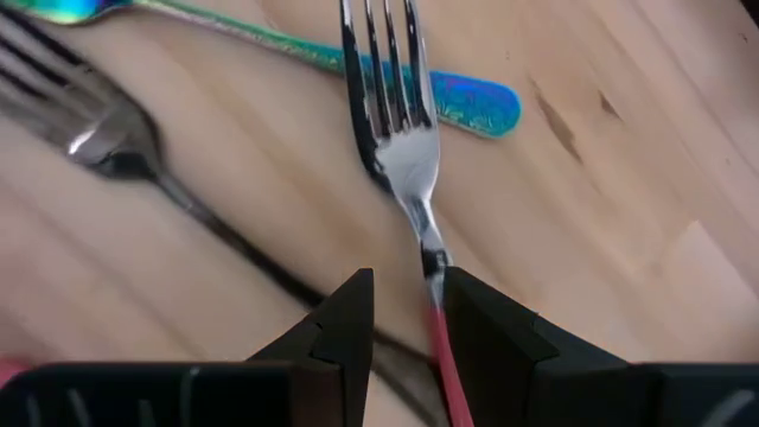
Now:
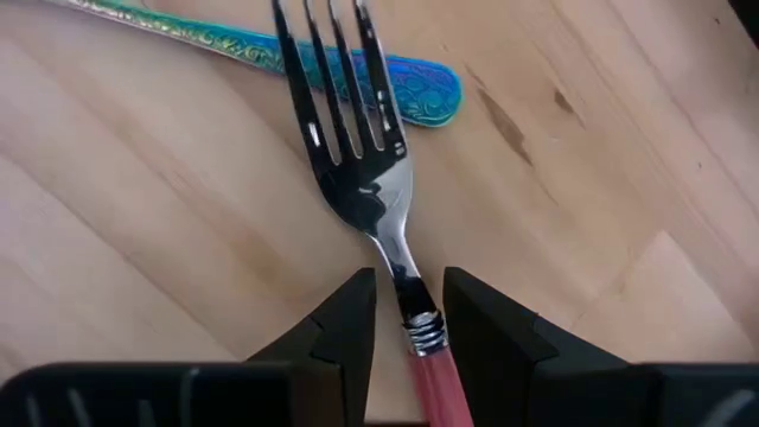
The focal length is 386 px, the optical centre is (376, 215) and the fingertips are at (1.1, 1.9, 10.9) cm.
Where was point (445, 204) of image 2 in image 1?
[505, 193]
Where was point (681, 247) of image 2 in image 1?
[712, 236]
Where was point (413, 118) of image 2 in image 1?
[477, 129]
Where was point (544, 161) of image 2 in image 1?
[591, 156]
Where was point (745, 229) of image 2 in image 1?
out of view
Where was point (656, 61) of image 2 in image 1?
[689, 71]
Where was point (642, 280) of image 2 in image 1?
[676, 264]
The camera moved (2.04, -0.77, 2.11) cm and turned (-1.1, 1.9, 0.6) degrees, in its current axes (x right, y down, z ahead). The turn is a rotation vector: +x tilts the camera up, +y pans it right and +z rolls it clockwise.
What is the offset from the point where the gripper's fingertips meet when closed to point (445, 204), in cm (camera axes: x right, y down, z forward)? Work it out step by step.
In image 1: (505, 193)
Lens distortion: small
Without the rotation = (505, 193) rotated by (1.1, -1.9, -0.6) degrees = (491, 185)
Disparity in x = 491 - 445 = 46 px
Pixels from centre = 491 - 376 = 115 px
Depth = (focal length * move right - pixels from centre * move ahead) / disparity = (386 * 2.04 - 115 * 2.11) / 46 = (787.44 - 242.65) / 46 = 544.79 / 46 = 11.8 cm
Right of the camera = (x - centre x) * depth / focal length = (445 - 376) * 11.8 / 386 = 2.1 cm
Down from the camera = (y - centre y) * depth / focal length = (204 - 215) * 11.8 / 386 = -0.3 cm
Offset = (right, down, depth) - fingertips = (2.1, -0.3, 11.8) - (1.1, 1.9, 10.9) = (1.0, -2.2, 0.9) cm
Between the fingers? no
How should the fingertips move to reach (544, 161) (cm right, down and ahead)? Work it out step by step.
In image 1: (591, 156)
Lens distortion: small
Without the rotation = (591, 156) rotated by (1.1, -1.9, -0.6) degrees = (575, 147)
Disparity in x = 575 - 544 = 31 px
Pixels from centre = 575 - 376 = 199 px
Depth = (focal length * move right - pixels from centre * move ahead) / disparity = (386 * 2.04 - 199 * 2.11) / 31 = (787.44 - 419.89) / 31 = 367.55 / 31 = 11.9 cm
Right of the camera = (x - centre x) * depth / focal length = (544 - 376) * 11.9 / 386 = 5.2 cm
Down from the camera = (y - centre y) * depth / focal length = (161 - 215) * 11.9 / 386 = -1.7 cm
Offset = (right, down, depth) - fingertips = (5.2, -1.7, 11.9) - (1.1, 1.9, 10.9) = (4.1, -3.6, 1.0) cm
Between the fingers? no
